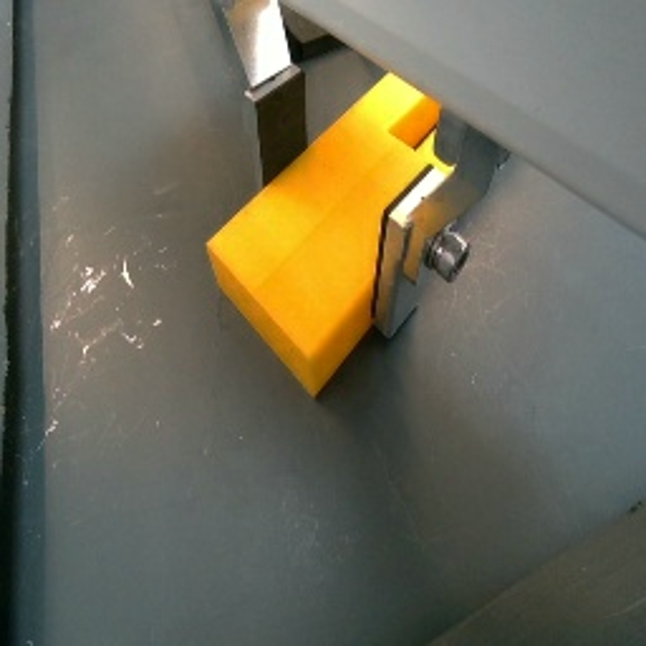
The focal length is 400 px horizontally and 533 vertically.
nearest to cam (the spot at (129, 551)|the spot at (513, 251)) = The spot at (129, 551).
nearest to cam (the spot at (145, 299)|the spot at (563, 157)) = The spot at (563, 157).
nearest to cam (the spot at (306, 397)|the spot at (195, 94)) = The spot at (306, 397).
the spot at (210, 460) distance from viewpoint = 124 mm.
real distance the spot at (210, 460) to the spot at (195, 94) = 154 mm.
